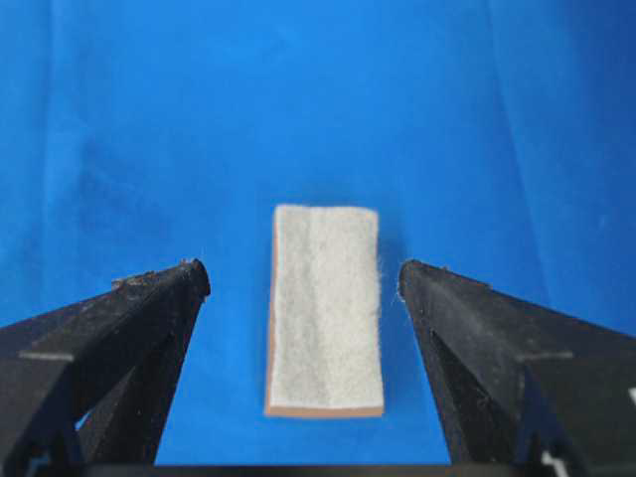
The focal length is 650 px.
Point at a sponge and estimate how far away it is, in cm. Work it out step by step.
Location: (323, 357)
Opposite edges: (324, 208), (324, 416)
Span in pixels = 416 - 208 = 208 px
Physical span ~ 10.8 cm
Depth = focal length * physical span / span in pixels = 650 * 10.8 / 208 = 33.8 cm
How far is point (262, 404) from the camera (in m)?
0.33
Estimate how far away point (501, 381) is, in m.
0.09
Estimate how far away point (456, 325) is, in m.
0.11
